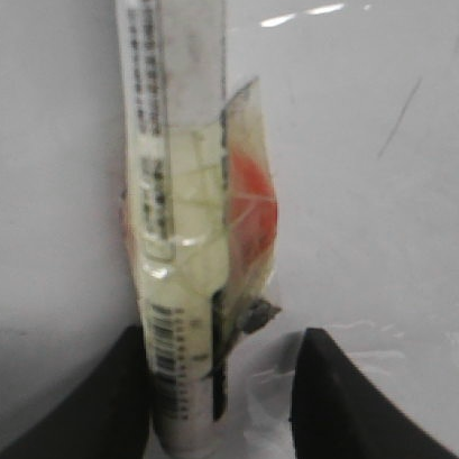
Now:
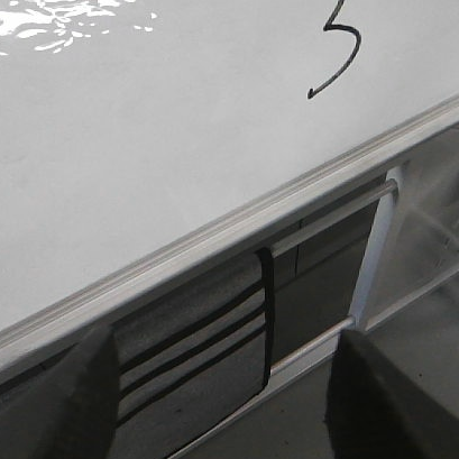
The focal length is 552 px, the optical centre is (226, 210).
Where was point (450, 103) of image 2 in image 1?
out of view
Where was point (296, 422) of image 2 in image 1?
out of view
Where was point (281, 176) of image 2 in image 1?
out of view
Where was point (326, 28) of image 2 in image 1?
out of view
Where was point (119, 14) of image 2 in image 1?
out of view
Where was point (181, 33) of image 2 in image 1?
out of view
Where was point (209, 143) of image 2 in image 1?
out of view
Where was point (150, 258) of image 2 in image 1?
out of view
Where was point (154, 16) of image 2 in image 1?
out of view
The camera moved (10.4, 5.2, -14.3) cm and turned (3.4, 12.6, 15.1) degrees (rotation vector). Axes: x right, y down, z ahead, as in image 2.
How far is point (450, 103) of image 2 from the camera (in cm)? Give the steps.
Same point in image 1: out of view, so can't triangulate
Depth by eye ≈ 38.3 cm
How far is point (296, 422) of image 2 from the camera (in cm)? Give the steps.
Same point in image 1: out of view, so can't triangulate
Depth by eye ≈ 106.9 cm
